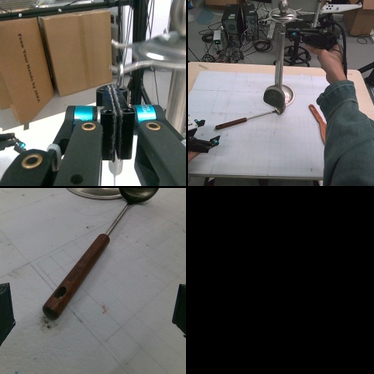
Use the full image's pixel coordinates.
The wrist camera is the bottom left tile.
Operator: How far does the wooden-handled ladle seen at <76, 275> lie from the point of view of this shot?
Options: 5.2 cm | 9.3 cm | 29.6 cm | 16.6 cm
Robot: 16.6 cm
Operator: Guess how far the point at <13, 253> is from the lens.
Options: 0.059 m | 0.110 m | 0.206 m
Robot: 0.206 m
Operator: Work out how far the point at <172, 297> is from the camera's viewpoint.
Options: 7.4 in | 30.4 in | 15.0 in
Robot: 7.4 in
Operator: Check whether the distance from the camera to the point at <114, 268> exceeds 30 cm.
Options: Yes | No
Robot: No
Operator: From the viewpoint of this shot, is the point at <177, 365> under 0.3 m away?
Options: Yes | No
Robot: Yes
